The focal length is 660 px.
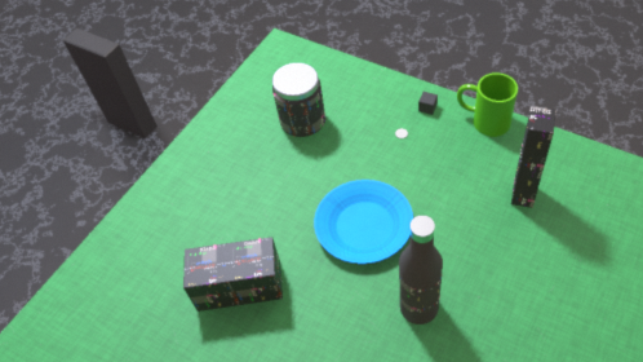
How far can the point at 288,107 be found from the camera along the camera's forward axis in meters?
1.16

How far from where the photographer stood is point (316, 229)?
3.541 ft

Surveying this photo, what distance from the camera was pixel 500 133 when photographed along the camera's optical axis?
1.18 meters

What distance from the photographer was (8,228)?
2318 mm

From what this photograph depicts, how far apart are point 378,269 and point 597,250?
1.164 ft

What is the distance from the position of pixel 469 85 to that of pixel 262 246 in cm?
46.2

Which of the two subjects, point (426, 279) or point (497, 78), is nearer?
point (426, 279)

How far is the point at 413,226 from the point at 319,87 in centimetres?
43.0

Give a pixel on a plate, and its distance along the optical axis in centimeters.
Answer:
(363,221), 109.7 centimeters

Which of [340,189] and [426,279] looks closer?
[426,279]

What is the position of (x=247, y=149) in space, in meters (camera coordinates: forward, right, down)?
(1.221, -0.132, -0.057)

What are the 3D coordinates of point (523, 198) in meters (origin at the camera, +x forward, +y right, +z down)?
(1.067, 0.335, 0.029)

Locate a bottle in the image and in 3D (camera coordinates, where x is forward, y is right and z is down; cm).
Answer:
(420, 274), at (86.5, 13.1, 12.4)

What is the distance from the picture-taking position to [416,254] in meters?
0.84

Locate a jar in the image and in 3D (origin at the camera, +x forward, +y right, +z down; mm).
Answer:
(298, 100), at (1147, -37, -138)

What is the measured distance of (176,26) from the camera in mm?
2852

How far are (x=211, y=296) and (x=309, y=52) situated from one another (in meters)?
0.57

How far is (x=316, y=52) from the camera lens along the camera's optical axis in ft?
4.45

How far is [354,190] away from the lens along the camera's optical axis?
112.5cm

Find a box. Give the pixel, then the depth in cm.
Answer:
[233,274], 97.8 cm
